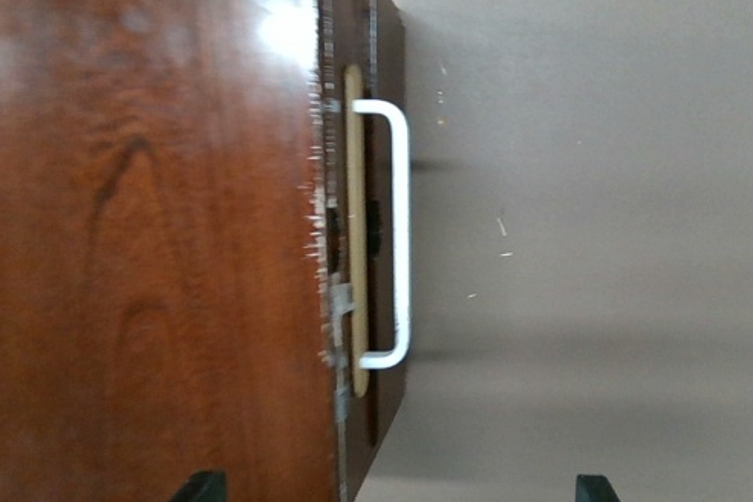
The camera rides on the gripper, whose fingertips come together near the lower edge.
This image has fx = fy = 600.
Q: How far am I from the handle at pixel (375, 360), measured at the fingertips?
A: The gap is 8.4 inches.
